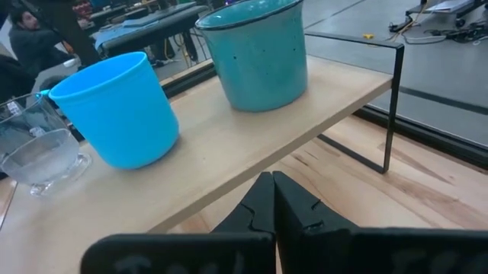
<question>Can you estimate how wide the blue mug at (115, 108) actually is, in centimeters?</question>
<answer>7.9 centimeters.</answer>
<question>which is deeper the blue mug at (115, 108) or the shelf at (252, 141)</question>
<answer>The shelf.</answer>
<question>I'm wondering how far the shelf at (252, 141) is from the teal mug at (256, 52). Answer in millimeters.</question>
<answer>82 millimeters.</answer>
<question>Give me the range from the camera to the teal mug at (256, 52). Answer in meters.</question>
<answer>0.224 meters.</answer>
